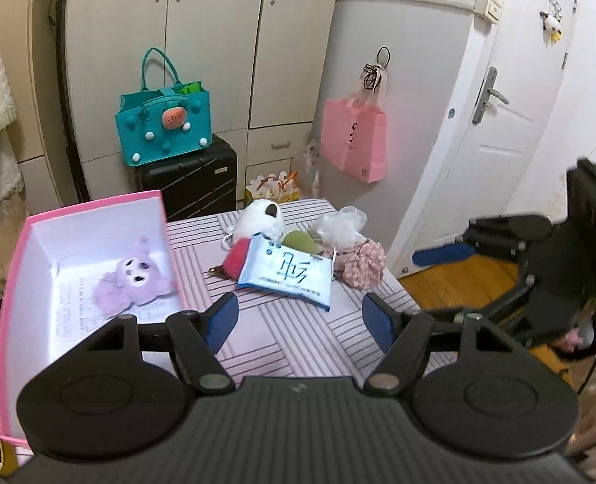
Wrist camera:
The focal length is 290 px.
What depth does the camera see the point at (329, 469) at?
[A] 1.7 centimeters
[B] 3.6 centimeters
[B] 3.6 centimeters
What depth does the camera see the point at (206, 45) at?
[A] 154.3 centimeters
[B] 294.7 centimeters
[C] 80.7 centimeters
[C] 80.7 centimeters
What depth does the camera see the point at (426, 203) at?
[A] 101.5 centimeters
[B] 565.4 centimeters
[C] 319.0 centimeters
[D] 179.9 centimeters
[A] 101.5 centimeters
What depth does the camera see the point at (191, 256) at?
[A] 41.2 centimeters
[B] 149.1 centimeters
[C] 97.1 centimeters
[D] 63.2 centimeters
[A] 41.2 centimeters
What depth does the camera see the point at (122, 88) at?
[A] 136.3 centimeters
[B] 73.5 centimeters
[B] 73.5 centimeters
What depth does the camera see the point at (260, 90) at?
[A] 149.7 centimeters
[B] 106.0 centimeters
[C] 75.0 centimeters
[B] 106.0 centimeters
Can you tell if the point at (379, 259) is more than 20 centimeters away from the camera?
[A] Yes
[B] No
[A] Yes
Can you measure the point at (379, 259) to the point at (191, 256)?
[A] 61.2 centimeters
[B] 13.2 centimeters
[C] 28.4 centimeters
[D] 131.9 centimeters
[C] 28.4 centimeters
